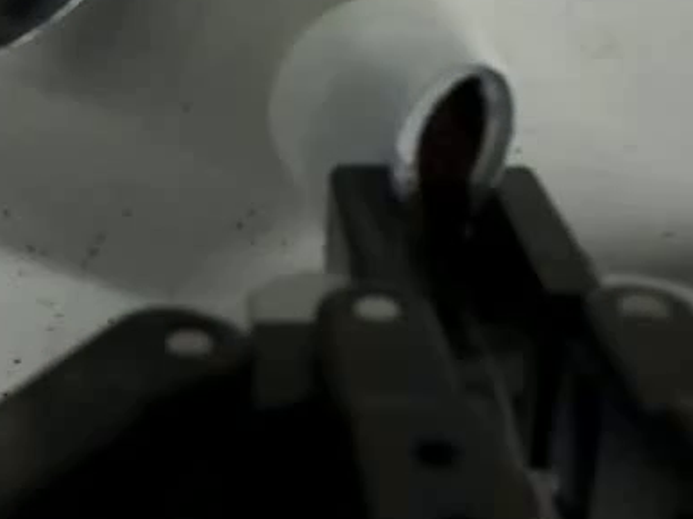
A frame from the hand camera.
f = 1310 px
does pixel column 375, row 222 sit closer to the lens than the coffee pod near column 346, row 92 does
Yes.
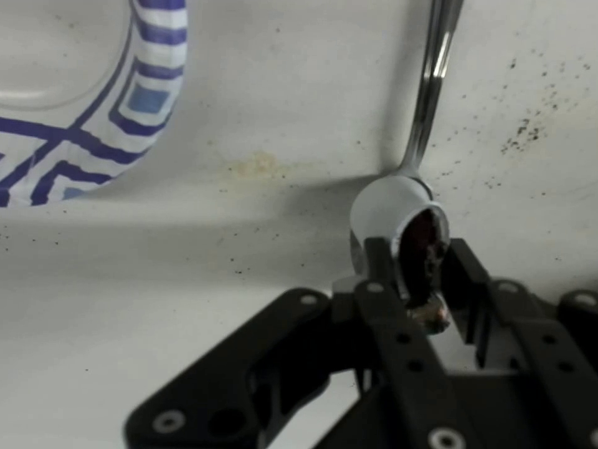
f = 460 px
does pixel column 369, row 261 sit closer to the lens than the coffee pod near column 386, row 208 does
Yes.
